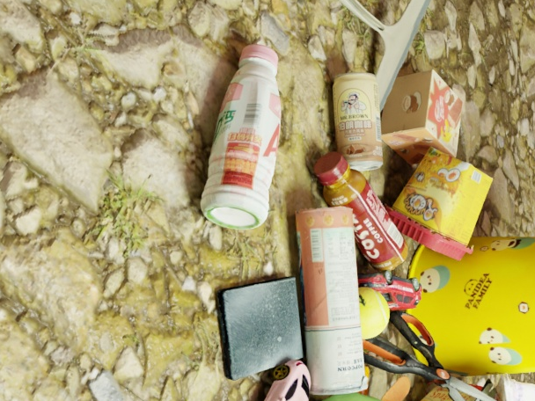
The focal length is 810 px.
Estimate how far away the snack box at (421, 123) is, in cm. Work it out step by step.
Edges: (416, 72), (416, 163)
Actual span across the line of sight ≈ 13.0 cm
Apparent span = 163 - 72 = 91 px
Depth = focal length * actual span / apparent span = 810 * 13.0 / 91 = 115.7 cm
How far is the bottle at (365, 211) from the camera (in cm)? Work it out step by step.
Edges: (323, 155), (399, 265)
Actual span across the line of sight ≈ 16.9 cm
Apparent span = sqrt((399 - 323)^2 + (265 - 155)^2) = 134 px
Depth = focal length * actual span / apparent span = 810 * 16.9 / 134 = 102.2 cm
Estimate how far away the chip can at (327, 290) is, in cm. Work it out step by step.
Edges: (323, 207), (338, 394)
Actual span across the line of sight ≈ 22.0 cm
Apparent span = sqrt((338 - 323)^2 + (394 - 207)^2) = 188 px
Depth = focal length * actual span / apparent span = 810 * 22.0 / 188 = 94.8 cm
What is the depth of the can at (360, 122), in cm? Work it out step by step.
Edges: (354, 72), (361, 171)
Actual span across the line of sight ≈ 12.6 cm
Apparent span = sqrt((361 - 354)^2 + (171 - 72)^2) = 99 px
Depth = focal length * actual span / apparent span = 810 * 12.6 / 99 = 103.1 cm
